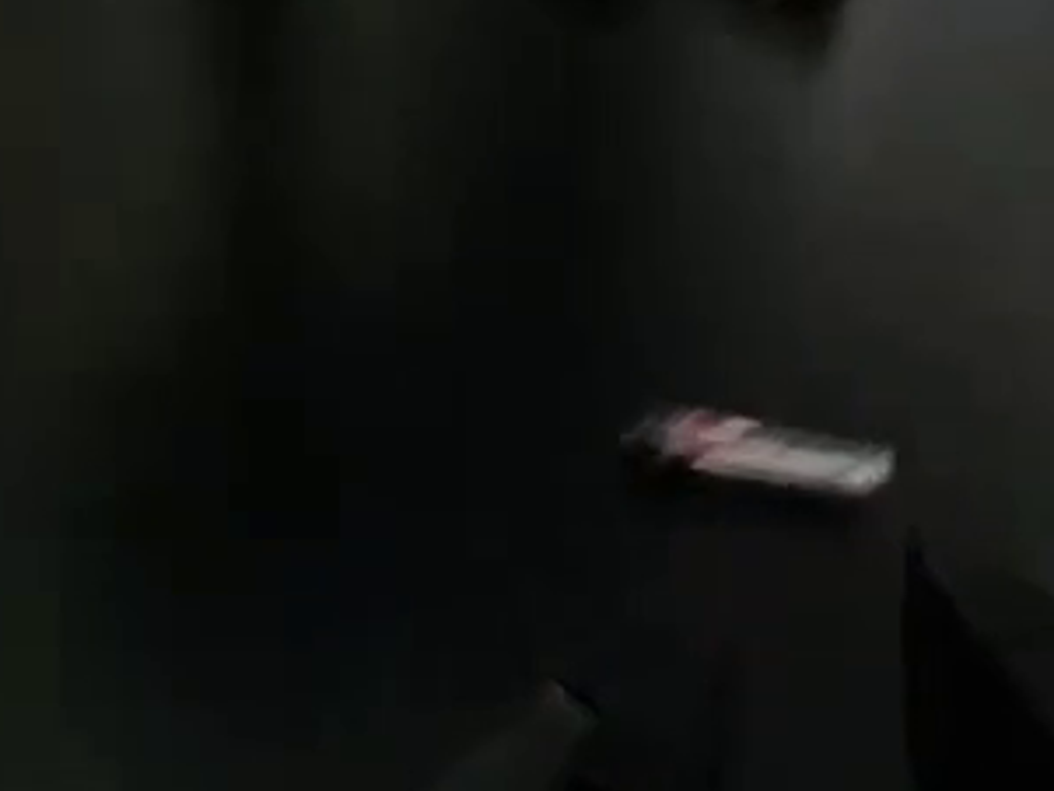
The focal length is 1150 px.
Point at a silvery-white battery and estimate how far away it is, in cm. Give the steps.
Pixel: (695, 439)
Edge pixels: (633, 431), (892, 474)
Apparent size = √((892 - 633)² + (474 - 431)²) = 263 px
Real size ≈ 4.9 cm
Distance from the camera = focal length · real size / apparent size = 1150 · 4.9 / 263 = 21.4 cm
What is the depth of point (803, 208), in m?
0.26
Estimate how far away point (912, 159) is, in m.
0.28
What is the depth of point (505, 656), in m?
0.17
